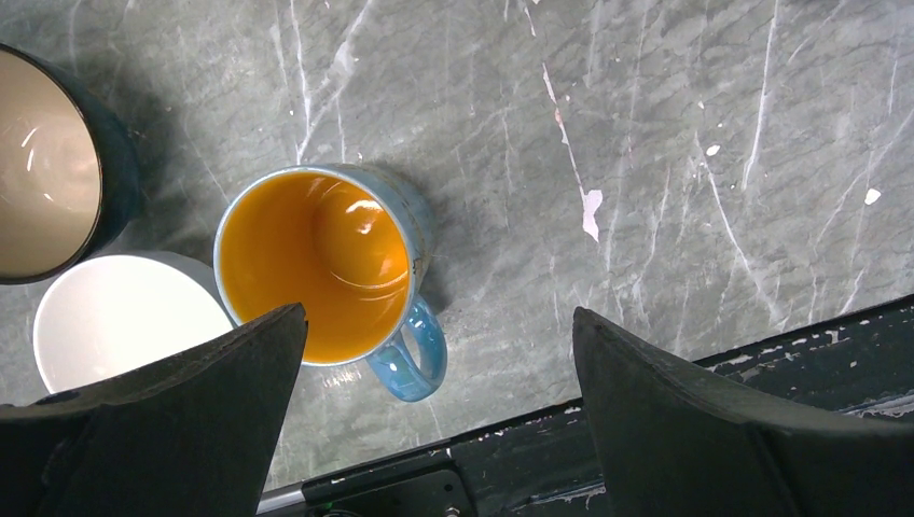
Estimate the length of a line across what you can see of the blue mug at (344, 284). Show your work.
Actual size ≈ 8.6 cm
Endpoints: (222, 297), (423, 277)
Size in pixels = sqrt((423 - 222)^2 + (297 - 277)^2) = 202 px
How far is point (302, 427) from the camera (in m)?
0.336
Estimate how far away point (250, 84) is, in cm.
28.8
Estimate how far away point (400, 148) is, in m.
0.293
